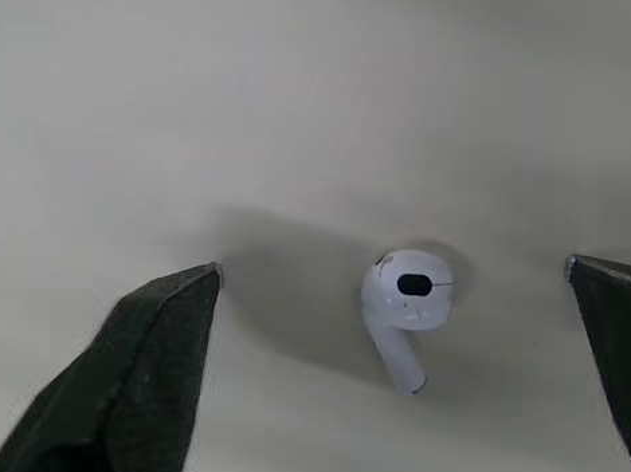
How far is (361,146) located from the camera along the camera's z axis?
0.100 meters

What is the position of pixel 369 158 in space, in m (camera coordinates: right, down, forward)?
(0.011, -0.015, 0.100)

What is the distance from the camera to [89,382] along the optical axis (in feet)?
0.210

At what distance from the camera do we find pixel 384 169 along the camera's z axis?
0.100 meters

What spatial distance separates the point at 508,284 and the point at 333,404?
0.045 m

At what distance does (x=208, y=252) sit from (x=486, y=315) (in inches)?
2.33

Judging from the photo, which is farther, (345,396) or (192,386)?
(345,396)

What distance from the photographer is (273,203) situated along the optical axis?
0.106m

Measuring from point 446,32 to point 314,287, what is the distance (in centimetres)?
5.6

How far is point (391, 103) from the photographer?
9.6 cm

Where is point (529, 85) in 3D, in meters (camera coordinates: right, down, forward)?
(0.039, -0.028, 0.092)

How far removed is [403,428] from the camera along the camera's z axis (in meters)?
0.114

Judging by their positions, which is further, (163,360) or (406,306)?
(406,306)

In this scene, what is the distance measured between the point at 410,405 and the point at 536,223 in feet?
0.159

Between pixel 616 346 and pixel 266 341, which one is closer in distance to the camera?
pixel 616 346

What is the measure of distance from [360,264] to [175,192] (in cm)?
4.0

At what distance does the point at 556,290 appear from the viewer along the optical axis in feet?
0.340

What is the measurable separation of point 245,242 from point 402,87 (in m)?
0.044

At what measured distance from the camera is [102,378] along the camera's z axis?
64 millimetres

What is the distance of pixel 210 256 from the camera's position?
0.361 ft

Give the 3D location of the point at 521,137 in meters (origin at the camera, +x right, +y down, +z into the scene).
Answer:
(0.039, -0.019, 0.095)
